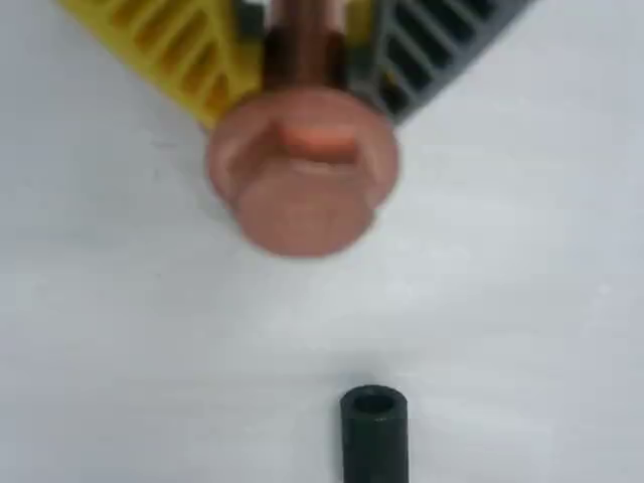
camera-to-point <560, 441> distance (cm) = 19
real distance point <510, 463> to point <560, 441> (cm) = 2
point <0, 159> depth estimate (cm) = 17
camera range to point <510, 463> (cm) = 19
